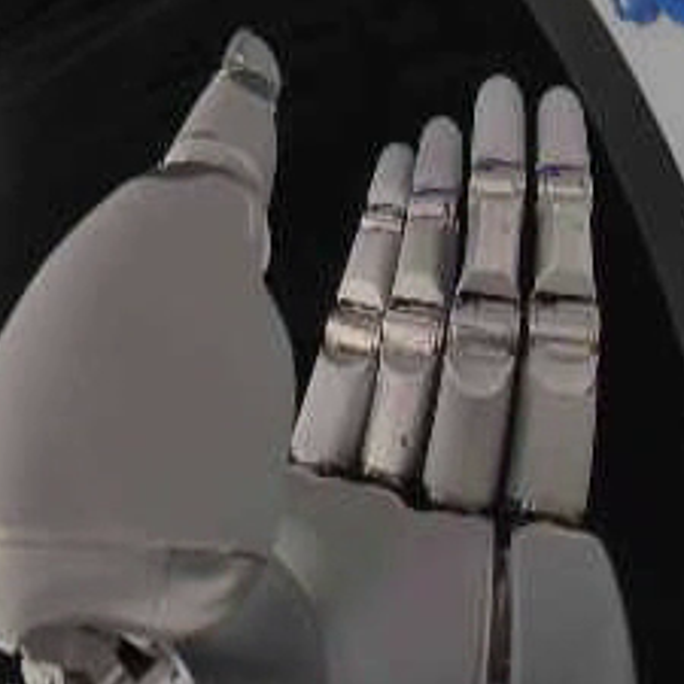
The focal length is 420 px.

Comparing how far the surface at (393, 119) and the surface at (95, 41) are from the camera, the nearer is the surface at (393, 119).
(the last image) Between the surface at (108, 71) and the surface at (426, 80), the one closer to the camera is the surface at (426, 80).
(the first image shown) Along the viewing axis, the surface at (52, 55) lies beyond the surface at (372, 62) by 0.172 metres.
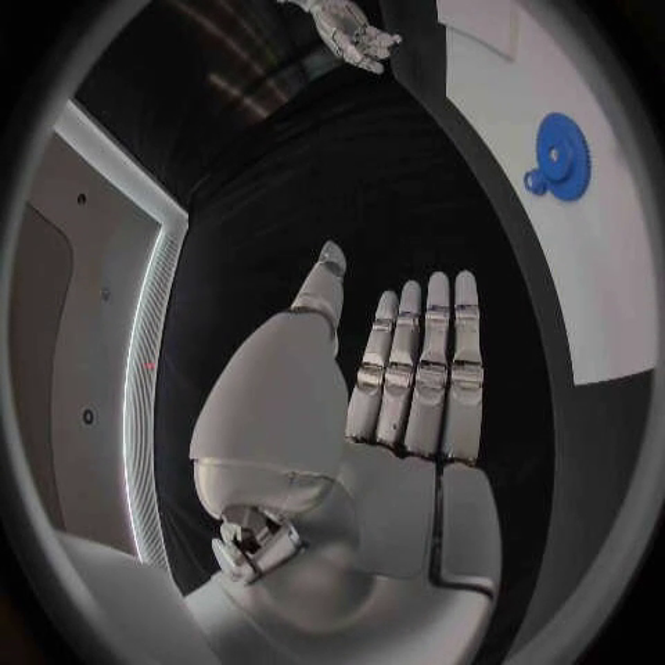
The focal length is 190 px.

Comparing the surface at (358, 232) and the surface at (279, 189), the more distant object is the surface at (279, 189).
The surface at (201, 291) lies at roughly 1.047 metres from the camera.
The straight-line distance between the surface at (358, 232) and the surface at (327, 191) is 0.267 metres.
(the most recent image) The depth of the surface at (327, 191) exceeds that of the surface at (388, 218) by 0.115 metres.
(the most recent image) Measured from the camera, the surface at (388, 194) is 0.731 metres away.
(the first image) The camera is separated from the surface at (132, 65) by 0.868 metres.
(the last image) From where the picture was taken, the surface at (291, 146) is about 0.974 metres away.
